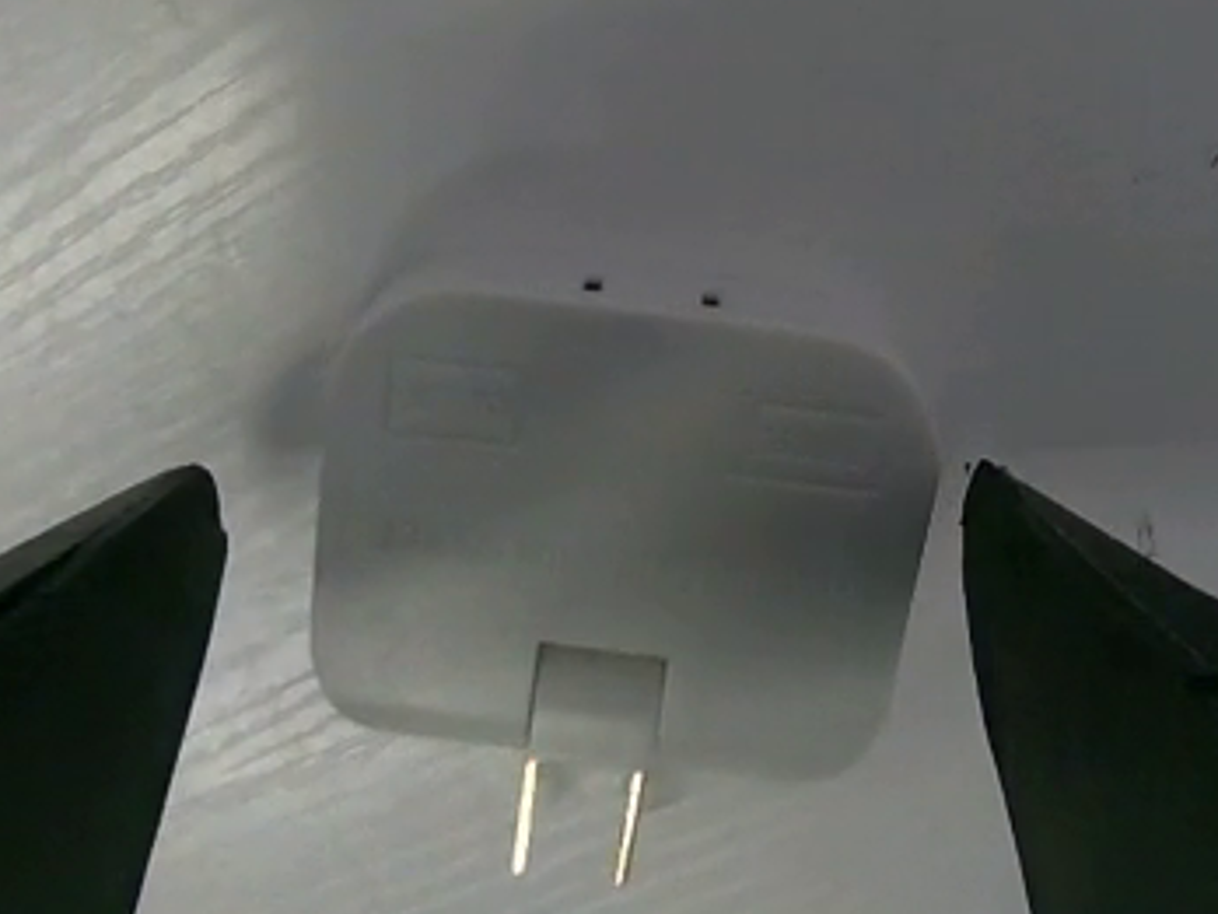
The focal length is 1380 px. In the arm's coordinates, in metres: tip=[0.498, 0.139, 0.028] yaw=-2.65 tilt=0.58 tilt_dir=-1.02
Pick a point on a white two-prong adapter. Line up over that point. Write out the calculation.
White two-prong adapter: pixel (624, 555)
Spot straight below the gripper: (584, 507)
Offset right in the image ≈ 0.005 m
Offset up in the image ≈ -0.004 m
Image right, in the arm's axes = (cos(yaw), sin(yaw)) = (cos(-2.65), sin(-2.65)) = (-0.882, -0.472)
Image up, in the arm's axes = (-sin(yaw), cos(yaw)) = (0.472, -0.882)
Move = offset right × image right + offset up × image up = 0.005 × (-0.882, -0.472) + (-0.004) × (0.472, -0.882) = (-0.006, 0.001) m
New position = tip + move = (0.498, 0.139) + (-0.006, 0.001) = (0.492, 0.140) m
Distance to move = √((-0.006)² + 0.001²) = 0.006 m
Lined up before moving (within 0.02 m)? 0.006 < 0.02, so yes
